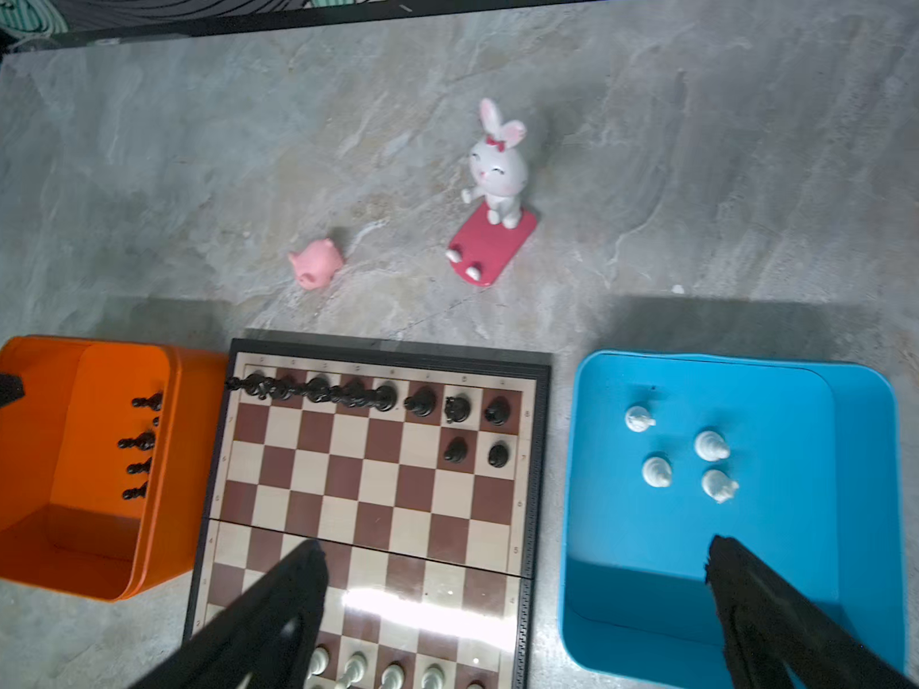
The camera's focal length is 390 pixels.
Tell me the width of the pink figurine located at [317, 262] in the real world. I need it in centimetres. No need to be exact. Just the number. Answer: 4
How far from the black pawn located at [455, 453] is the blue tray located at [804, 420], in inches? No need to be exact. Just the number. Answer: 10
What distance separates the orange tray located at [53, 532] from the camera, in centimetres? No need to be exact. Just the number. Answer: 37
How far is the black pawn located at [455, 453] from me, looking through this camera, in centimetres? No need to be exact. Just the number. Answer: 29
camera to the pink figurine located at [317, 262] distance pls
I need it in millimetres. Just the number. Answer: 333
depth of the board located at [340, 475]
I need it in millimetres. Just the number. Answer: 314
